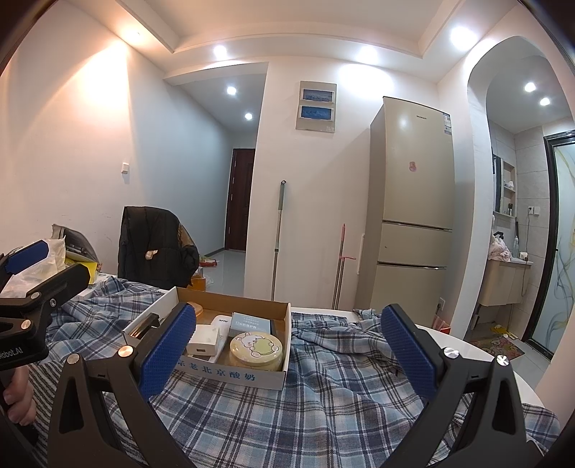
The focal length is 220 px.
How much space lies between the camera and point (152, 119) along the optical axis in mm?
1828

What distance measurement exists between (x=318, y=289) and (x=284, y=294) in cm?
28.2

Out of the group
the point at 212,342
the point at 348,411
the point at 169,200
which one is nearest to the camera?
the point at 348,411

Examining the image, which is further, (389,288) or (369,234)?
(369,234)

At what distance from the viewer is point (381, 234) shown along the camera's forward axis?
122.3cm

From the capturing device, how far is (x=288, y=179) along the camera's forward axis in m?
1.73

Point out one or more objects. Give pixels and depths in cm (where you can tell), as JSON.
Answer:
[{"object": "tin", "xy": [256, 349], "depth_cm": 25.5}, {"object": "box", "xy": [230, 374], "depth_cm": 23.3}, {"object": "plaid cloth", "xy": [323, 407], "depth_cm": 20.9}, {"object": "white round table", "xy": [467, 347]}]

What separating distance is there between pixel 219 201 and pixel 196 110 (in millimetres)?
1849

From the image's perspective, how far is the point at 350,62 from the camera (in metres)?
1.52

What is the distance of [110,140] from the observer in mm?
1337

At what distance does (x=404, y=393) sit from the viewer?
219 millimetres

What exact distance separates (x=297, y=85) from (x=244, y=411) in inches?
83.64

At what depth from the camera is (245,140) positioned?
4.31 meters

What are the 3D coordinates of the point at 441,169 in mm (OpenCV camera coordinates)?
(991, -450, 1104)

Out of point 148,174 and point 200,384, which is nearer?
point 200,384

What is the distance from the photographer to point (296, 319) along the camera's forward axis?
0.45 m

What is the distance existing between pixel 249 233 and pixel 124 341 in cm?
156.2

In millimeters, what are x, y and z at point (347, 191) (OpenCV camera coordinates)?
(485, -385, 1682)
